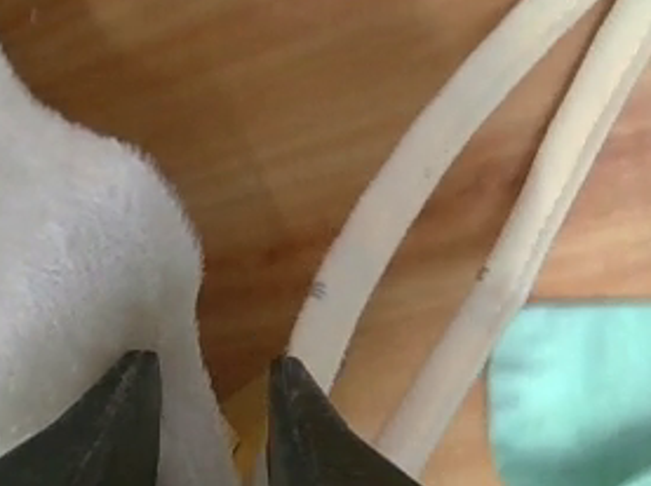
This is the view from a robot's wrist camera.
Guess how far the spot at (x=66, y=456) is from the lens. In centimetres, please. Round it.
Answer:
Roughly 10 cm from the viewpoint.
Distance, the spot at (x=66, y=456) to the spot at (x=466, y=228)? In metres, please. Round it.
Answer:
That's roughly 0.14 m.
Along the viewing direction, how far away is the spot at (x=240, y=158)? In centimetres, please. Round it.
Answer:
Approximately 22 cm.
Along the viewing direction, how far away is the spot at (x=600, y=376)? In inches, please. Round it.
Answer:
It's about 8 in away.
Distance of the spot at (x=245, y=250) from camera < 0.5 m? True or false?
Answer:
True.
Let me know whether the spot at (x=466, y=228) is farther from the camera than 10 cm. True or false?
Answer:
True.
